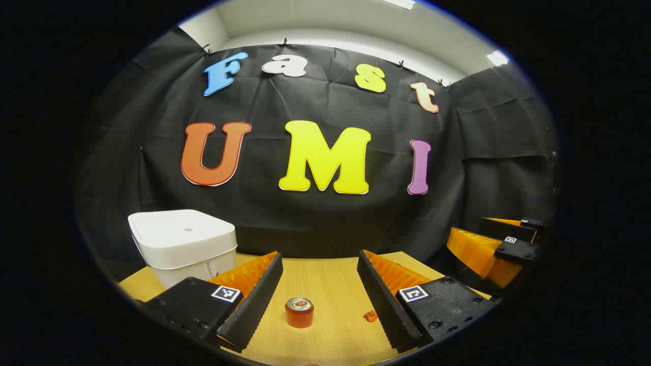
depth check: the wooden tabletop located at [330, 274] vs point [326, 114], which is farther
point [326, 114]
Can you tell me which is farther away, point [431, 127] or point [284, 127]?
point [431, 127]
In three-dimensional space, how far apart are point [326, 114] and point [218, 84]?
55.7 centimetres
Estimate, in the real 3D scene, the distance from point [308, 234] to point [412, 256].
56.4 centimetres
Please report the distance between the lens and point [289, 190].
55.5 centimetres
Of the two, point [308, 234] and point [412, 256], which one is farther back?
point [412, 256]
How far is point [218, 84] from me, looking through this camera?
48.9 centimetres
